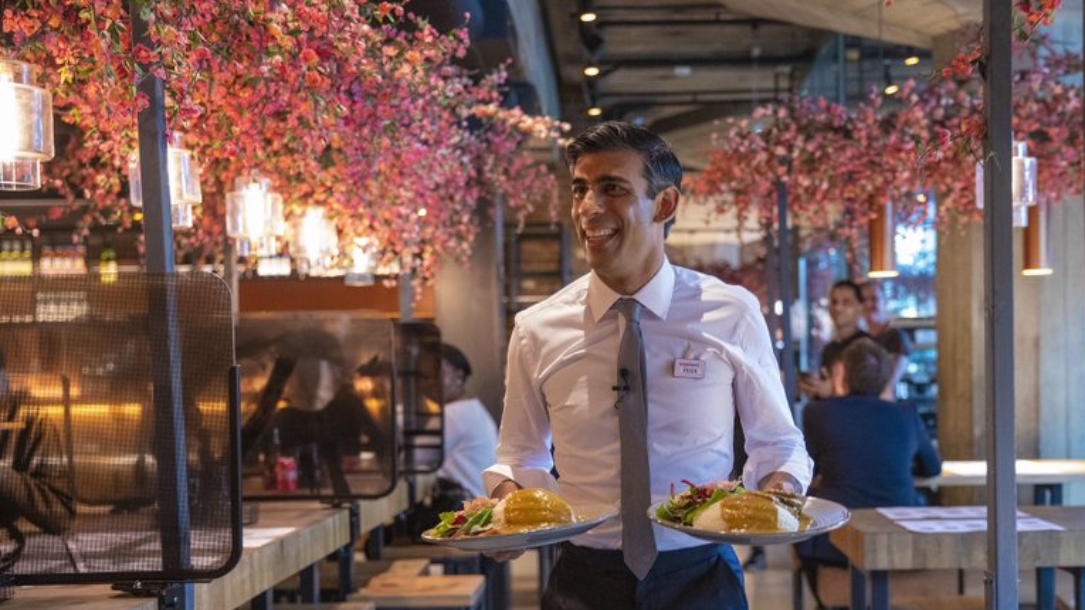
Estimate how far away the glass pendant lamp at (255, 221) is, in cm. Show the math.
Opposite edges: (256, 176), (256, 257)
Real size: about 32.4 cm
Size in pixels = 257 - 176 = 81 px
Focal length: about 1400 px
Distance = focal length * real size / size in pixels = 1400 * 32.4 / 81 = 560.0 cm
